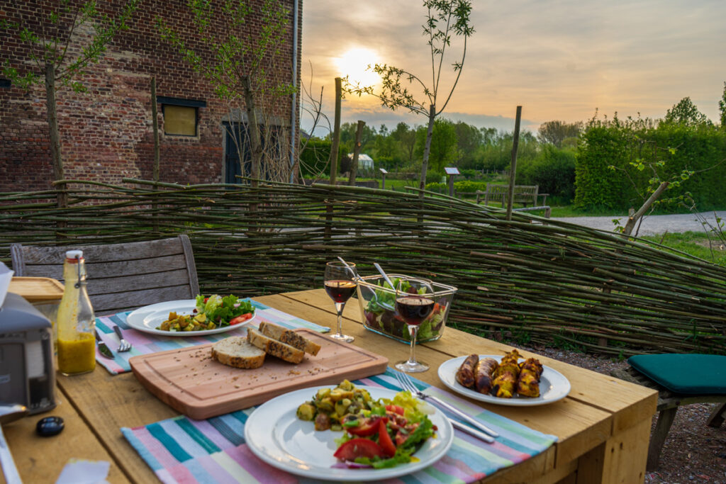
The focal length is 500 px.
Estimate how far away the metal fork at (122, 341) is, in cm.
124.1
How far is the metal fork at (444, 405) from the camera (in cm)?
97.7
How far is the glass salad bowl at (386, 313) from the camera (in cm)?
140.9
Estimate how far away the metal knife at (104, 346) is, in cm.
121.0
